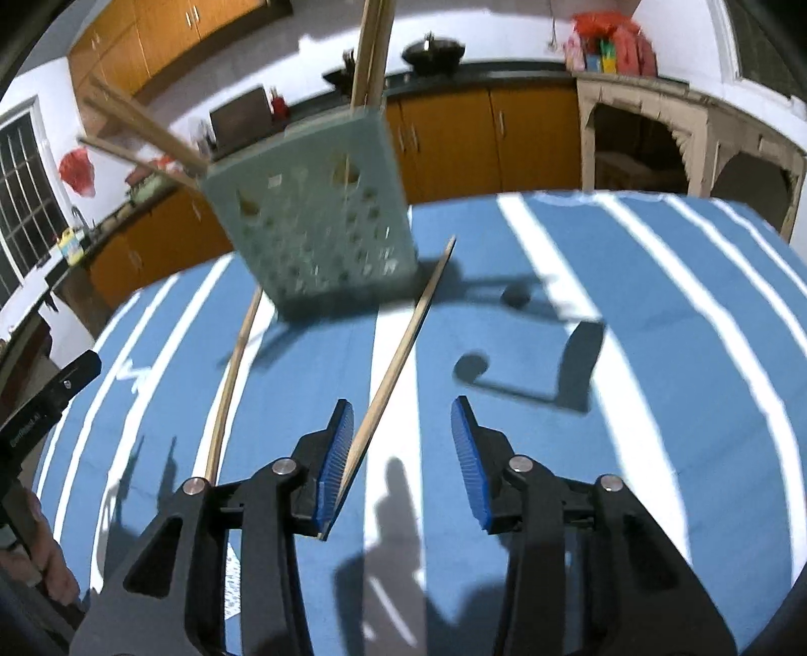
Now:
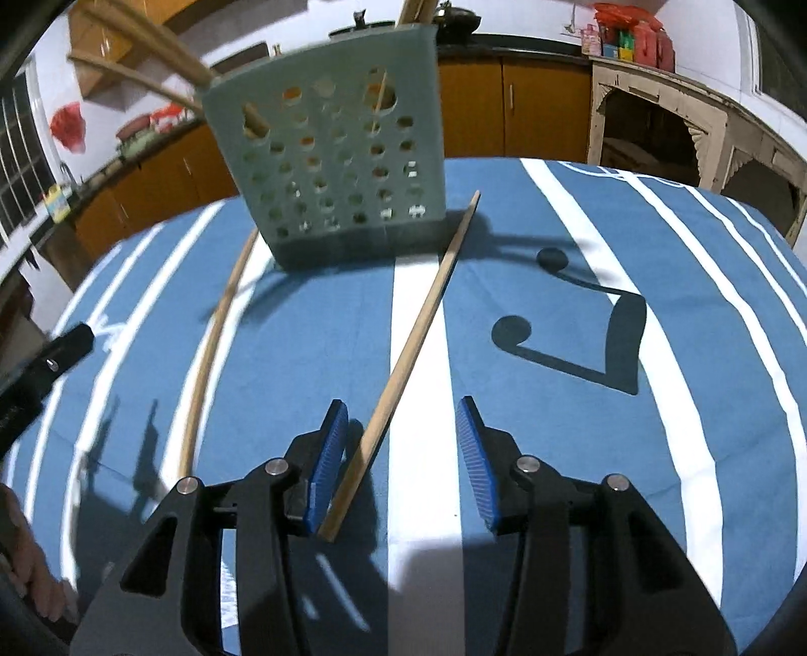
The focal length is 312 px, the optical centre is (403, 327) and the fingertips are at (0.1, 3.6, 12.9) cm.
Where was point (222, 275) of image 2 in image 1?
[234, 326]
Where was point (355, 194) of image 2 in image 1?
[337, 257]
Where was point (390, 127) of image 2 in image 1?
[358, 200]
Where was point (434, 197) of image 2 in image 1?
[403, 254]
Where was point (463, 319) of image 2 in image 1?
[431, 357]
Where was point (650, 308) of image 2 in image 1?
[611, 331]
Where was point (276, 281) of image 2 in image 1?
[279, 332]
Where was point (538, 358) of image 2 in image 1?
[495, 386]
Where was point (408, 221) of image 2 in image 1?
[384, 276]
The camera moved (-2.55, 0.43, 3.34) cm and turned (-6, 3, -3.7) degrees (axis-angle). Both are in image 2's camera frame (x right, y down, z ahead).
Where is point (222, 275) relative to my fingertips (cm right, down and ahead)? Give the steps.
Match in image 1: (234, 326)
Lens distortion: too large to triangulate
Estimated depth ≈ 23.0 cm
Right of the camera ≈ -15.4 cm
Down from the camera ≈ -4.4 cm
Offset = (right, down, depth) - fingertips = (-15.4, -4.4, 23.0) - (0.1, 3.6, 12.9) = (-15.5, -8.0, 10.1) cm
Between the fingers? no
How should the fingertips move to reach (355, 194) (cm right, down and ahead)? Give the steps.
Match in image 1: (337, 257)
Lens distortion: small
With the camera's turn undone = (337, 257) rotated by (6, -3, 3.7) degrees = (323, 216)
Parallax in x = 323 - 355 = -32 px
Pixels from centre = 323 - 403 = -80 px
Depth = (focal length × move right - pixels from centre × move ahead) / parallax = (312 × (-2.55) - (-80) × 3.34) / (-32) = (-795.6 - (-267.2)) / (-32) = -528.4 / (-32) = 16.5 cm
Right of the camera ≈ -2.7 cm
Down from the camera ≈ -7.6 cm
Offset = (right, down, depth) - fingertips = (-2.7, -7.6, 16.5) - (0.1, 3.6, 12.9) = (-2.8, -11.2, 3.6) cm
Between the fingers? no
